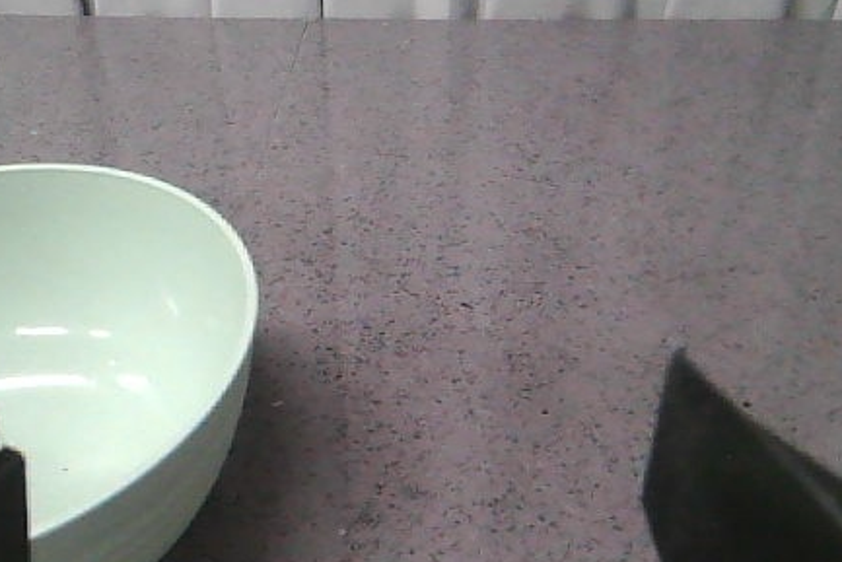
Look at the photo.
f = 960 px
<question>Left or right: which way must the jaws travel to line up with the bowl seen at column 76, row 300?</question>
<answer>left</answer>
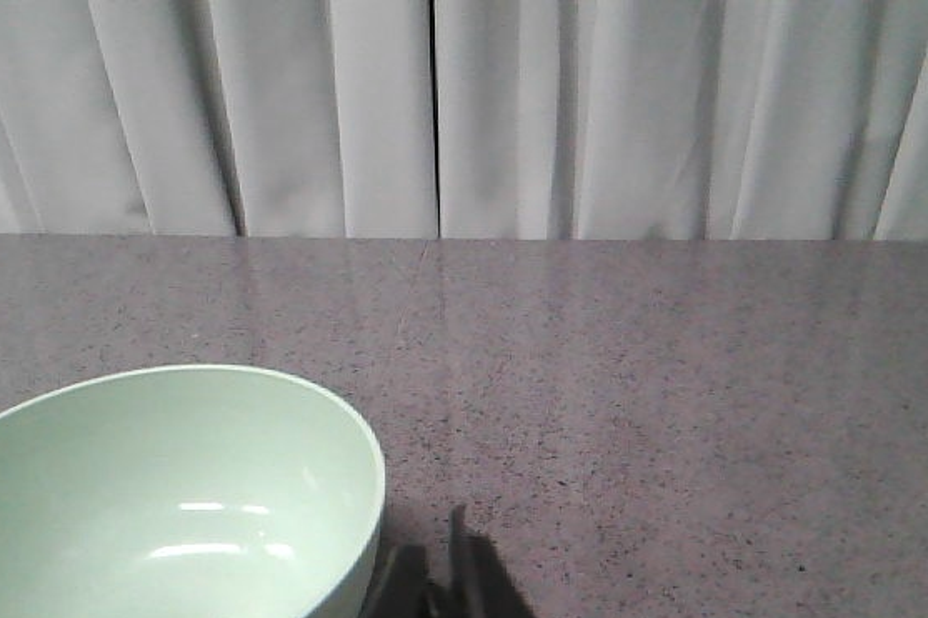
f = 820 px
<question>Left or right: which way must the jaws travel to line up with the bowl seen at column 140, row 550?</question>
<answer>left</answer>
